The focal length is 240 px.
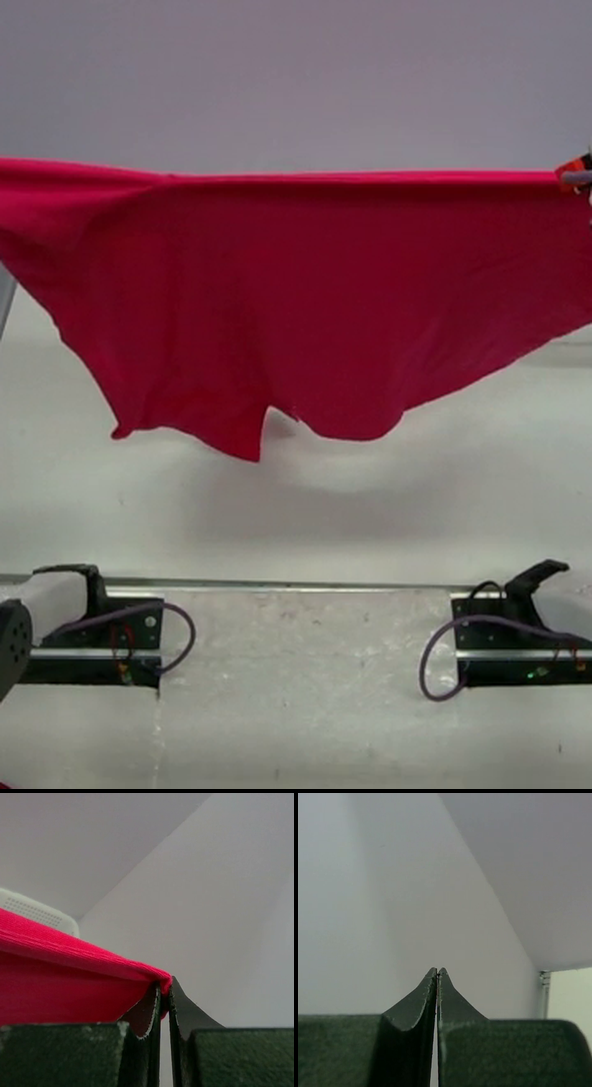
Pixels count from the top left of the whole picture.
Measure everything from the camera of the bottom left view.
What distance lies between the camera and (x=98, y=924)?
76.1cm

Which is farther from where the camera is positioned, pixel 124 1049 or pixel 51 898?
pixel 51 898

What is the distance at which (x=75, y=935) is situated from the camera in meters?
0.798

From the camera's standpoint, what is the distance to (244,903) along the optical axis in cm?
42.4

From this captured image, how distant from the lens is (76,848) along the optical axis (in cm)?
63.7

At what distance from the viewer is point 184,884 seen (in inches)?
21.75

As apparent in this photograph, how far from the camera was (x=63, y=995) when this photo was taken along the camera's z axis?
0.153 m

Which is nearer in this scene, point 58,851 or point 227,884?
point 227,884

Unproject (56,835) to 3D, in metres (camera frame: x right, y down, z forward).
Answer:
(-0.217, -0.252, 0.601)

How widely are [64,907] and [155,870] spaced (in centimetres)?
32.4

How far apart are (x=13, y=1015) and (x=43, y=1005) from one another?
0.023 meters

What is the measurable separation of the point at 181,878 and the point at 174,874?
1.04 inches

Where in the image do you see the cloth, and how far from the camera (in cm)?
(47, 977), 14.5 cm

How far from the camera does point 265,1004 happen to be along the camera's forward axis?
13.89 inches

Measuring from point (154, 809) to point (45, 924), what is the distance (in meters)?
0.480

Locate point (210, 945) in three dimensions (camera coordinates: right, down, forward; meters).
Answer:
(0.121, 0.010, 0.451)

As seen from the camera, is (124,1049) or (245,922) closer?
(124,1049)

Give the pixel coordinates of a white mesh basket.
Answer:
(31, 910)

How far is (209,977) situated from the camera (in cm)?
43.2
